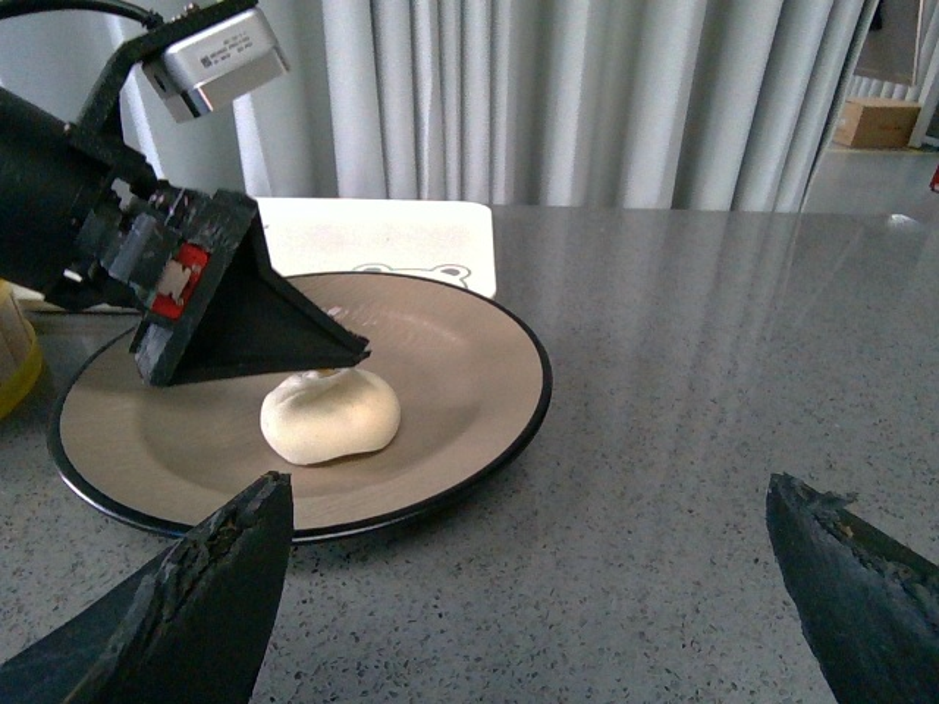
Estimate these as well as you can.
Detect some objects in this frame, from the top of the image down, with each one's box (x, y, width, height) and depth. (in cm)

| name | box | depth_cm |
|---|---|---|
| beige round plate | [50, 273, 502, 268] | 30.7 |
| yellow wooden container | [0, 280, 43, 138] | 34.6 |

